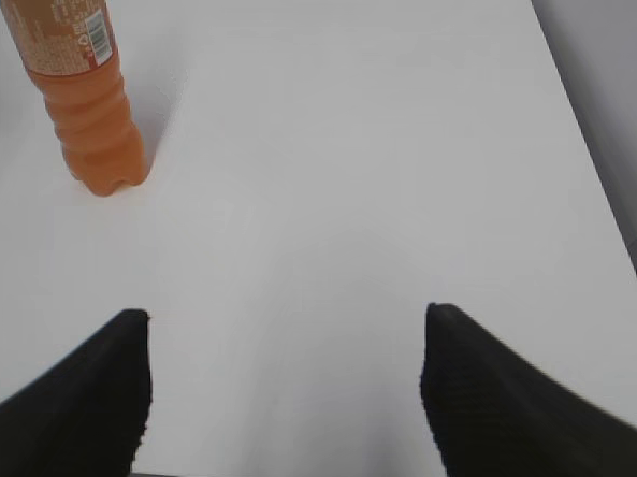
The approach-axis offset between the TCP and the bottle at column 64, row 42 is 23.6cm.
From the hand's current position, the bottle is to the left.
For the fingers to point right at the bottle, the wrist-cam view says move up.
